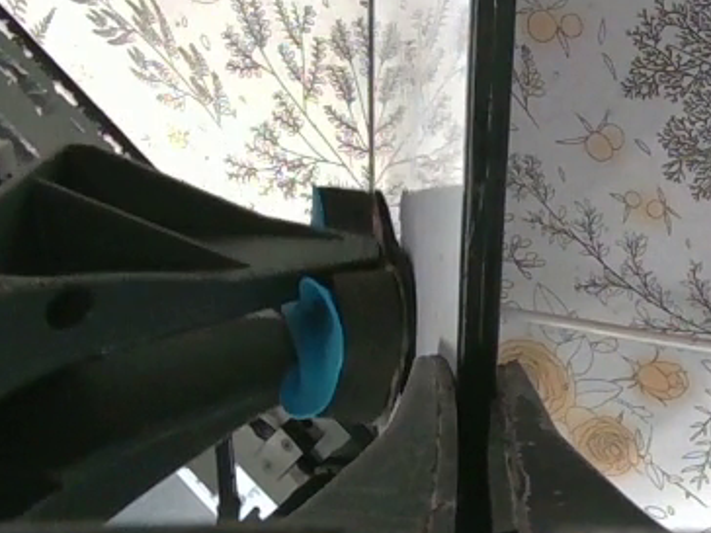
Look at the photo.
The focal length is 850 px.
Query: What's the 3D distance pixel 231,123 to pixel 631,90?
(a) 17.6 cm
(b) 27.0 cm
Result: (a)
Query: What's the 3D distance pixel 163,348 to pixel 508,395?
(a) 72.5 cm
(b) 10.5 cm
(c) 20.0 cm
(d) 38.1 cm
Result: (b)
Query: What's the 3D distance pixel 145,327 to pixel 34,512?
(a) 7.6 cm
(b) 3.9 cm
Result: (b)
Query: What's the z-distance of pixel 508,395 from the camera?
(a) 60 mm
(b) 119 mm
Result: (b)
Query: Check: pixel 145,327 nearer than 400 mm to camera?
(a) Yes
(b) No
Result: (a)
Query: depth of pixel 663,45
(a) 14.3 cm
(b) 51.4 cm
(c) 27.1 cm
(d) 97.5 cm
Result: (c)
